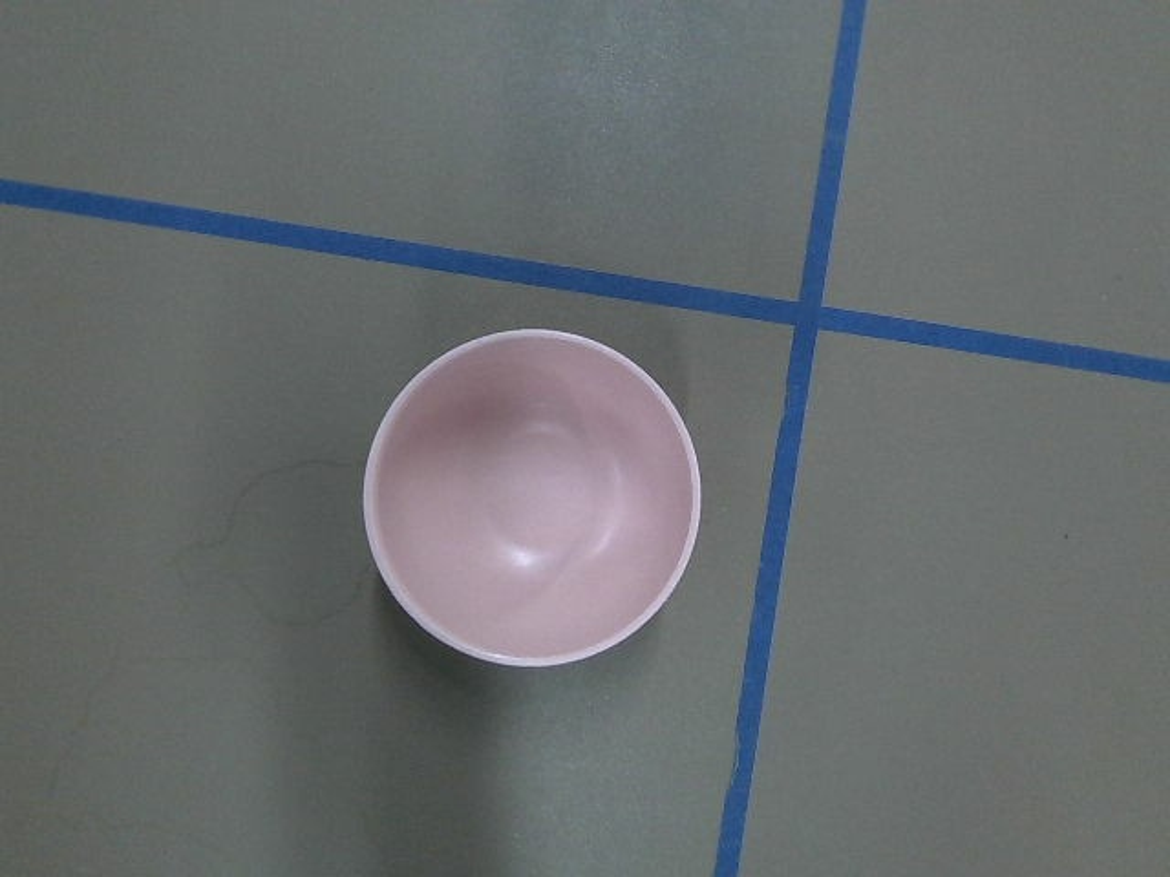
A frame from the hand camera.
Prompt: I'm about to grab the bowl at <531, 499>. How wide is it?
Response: ~12.2 centimeters

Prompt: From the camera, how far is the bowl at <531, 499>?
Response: ~36.2 centimeters

